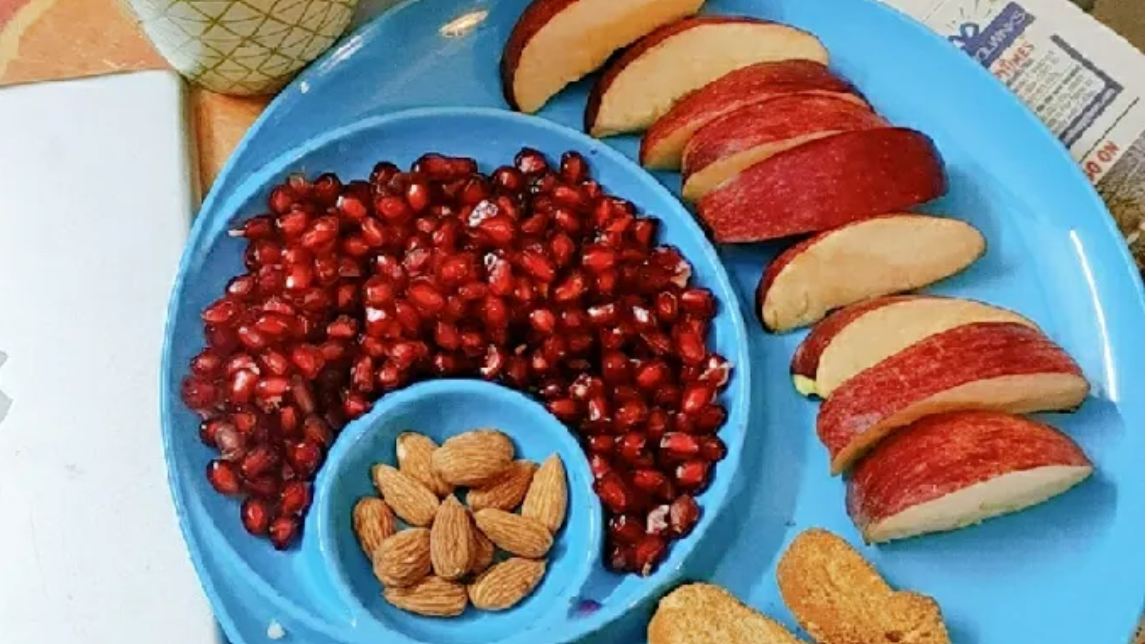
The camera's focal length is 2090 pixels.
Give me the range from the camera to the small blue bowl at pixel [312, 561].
58.2 centimetres

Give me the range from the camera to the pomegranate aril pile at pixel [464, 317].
59.7 centimetres

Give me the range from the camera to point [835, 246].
58.5 centimetres

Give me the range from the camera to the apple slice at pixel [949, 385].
56.2 centimetres

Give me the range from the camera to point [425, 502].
58.1 centimetres

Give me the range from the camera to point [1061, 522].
57.6 centimetres

